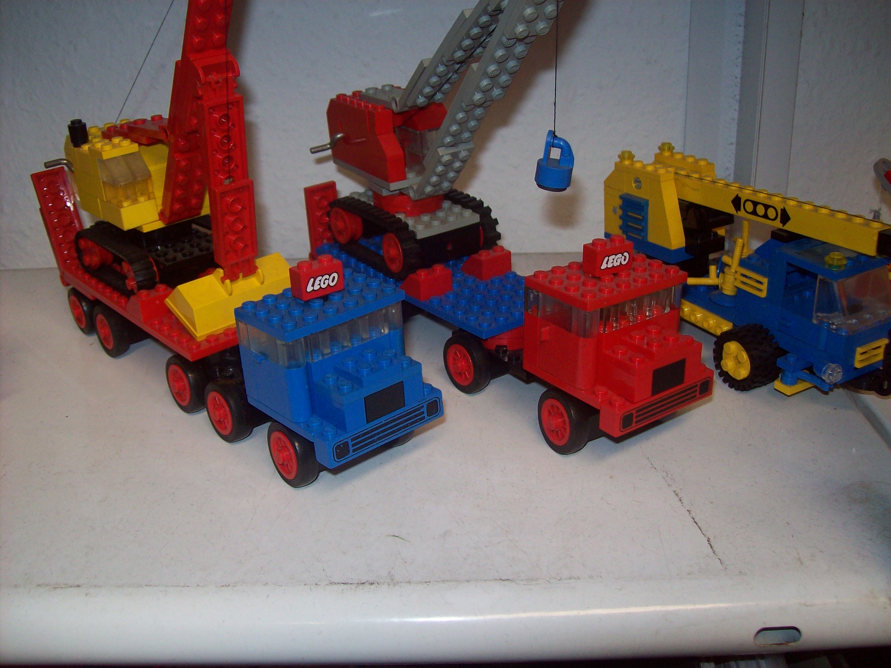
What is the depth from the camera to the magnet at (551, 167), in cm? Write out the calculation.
Opposite edges: (554, 131), (545, 189)
Physical span across the line of sight ≈ 2.0 cm
Apparent span = √((554 - 545)² + (189 - 131)²) = 59 px
Focal length ≈ 930 px
Depth = focal length · physical span / apparent span = 930 · 2.0 / 59 = 31.5 cm
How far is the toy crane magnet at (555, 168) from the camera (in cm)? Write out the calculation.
Opposite edges: (553, 131), (543, 189)
Physical span across the line of sight ≈ 2.0 cm
Apparent span = √((553 - 543)² + (189 - 131)²) = 59 px
Depth = focal length · physical span / apparent span = 930 · 2.0 / 59 = 31.5 cm
